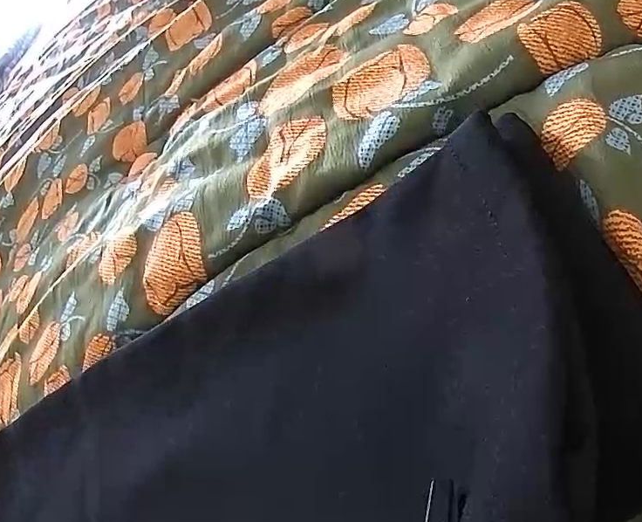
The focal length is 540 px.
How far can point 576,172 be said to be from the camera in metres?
0.146

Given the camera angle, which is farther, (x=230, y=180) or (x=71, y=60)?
(x=71, y=60)

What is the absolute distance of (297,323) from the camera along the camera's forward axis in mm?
169

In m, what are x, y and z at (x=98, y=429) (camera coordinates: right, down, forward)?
(-0.101, 0.066, 0.213)

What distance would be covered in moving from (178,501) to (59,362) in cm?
16.1

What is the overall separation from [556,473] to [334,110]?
0.190 metres

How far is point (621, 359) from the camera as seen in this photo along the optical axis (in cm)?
10.7

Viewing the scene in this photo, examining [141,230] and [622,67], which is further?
[141,230]

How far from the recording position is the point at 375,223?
0.561ft

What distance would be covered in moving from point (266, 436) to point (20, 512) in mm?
179

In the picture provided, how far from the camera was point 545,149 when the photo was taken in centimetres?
15.5

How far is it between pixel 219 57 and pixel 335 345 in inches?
11.41

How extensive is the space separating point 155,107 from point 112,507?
313 mm

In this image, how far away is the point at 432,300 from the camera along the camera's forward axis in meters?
0.141

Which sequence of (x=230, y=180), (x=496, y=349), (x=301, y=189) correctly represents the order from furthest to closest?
(x=230, y=180) → (x=301, y=189) → (x=496, y=349)

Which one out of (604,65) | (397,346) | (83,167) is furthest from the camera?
(83,167)

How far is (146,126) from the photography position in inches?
16.03

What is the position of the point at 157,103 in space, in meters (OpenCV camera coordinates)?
(-0.137, -0.128, 0.409)

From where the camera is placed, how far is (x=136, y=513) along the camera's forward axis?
17.6cm

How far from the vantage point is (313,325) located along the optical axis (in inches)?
6.49

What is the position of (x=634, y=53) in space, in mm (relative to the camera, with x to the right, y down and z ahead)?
(105, -81, 160)

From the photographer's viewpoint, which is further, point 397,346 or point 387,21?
point 387,21

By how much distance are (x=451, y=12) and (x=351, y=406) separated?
0.628 feet
